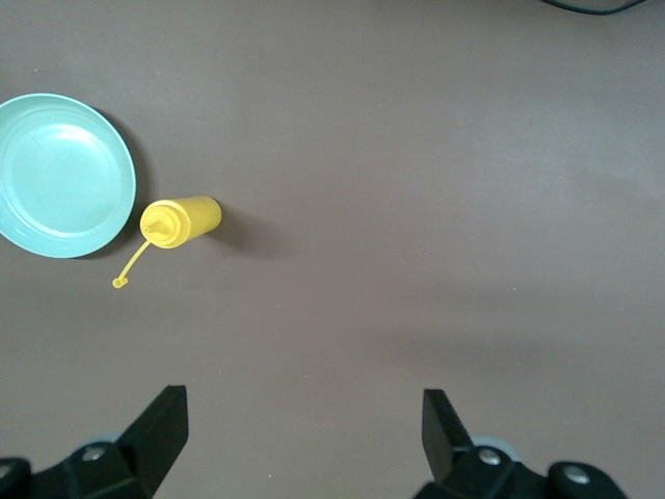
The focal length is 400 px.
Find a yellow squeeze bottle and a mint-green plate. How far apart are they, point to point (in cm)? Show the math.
Yellow squeeze bottle: at (171, 222), depth: about 38.4 cm
Mint-green plate: at (68, 177), depth: about 50.8 cm
Offset in the image plane: about 19.6 cm
Depth offset = 50.8 - 38.4 = 12.4 cm
Total distance = sqrt(offset in the image plane^2 + depth offset^2) = sqrt(19.6^2 + 12.4^2) = 23.2 cm
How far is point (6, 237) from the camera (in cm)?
50.0
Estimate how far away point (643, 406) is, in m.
0.59
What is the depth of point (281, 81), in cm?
49.7
